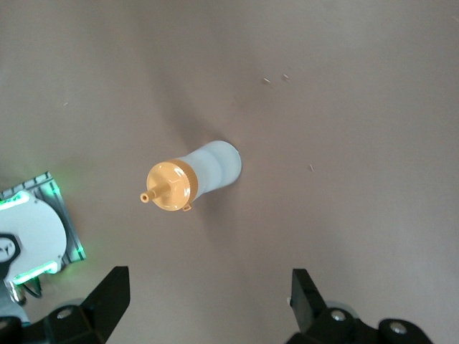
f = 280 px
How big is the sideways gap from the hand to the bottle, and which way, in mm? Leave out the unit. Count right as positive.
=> -42
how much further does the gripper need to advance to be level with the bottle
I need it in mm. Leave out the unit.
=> 123
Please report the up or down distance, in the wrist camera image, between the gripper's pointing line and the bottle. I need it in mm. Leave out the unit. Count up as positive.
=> 38
